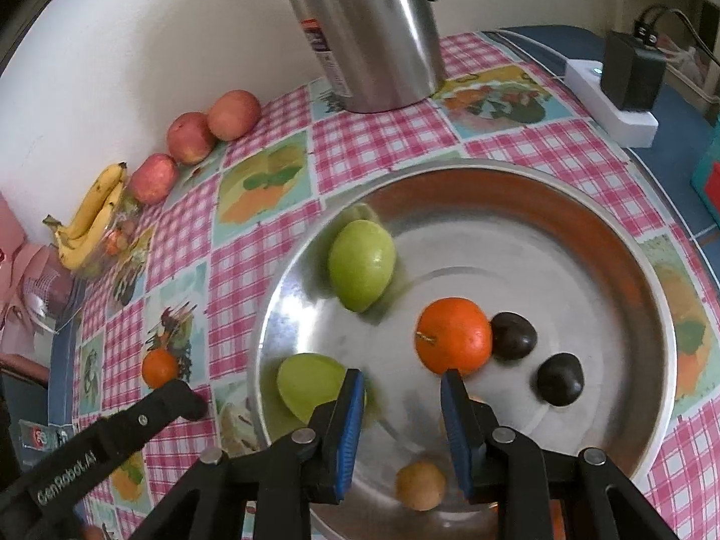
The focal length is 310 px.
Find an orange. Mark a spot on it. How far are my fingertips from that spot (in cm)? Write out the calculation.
Where the fingertips would meet: at (402, 384), depth ≈ 12.9 cm
Orange: at (452, 331), depth ≈ 13.8 cm
Forward = object depth − fingertip depth = 13.8 − 12.9 = 0.9 cm
Right of the fingertips ≈ 2.3 cm
Down from the fingertips ≈ -2.2 cm
Straight-line distance = √(forward² + right² + down²) = √(0.9² + 2.3² + (-2.2)²) = 3.3 cm
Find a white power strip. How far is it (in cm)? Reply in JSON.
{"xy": [627, 128], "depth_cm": 17.2}
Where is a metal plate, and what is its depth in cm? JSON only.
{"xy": [502, 236], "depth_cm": 18.4}
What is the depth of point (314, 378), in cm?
14.8
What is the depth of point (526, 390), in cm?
15.2
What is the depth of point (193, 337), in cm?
22.4
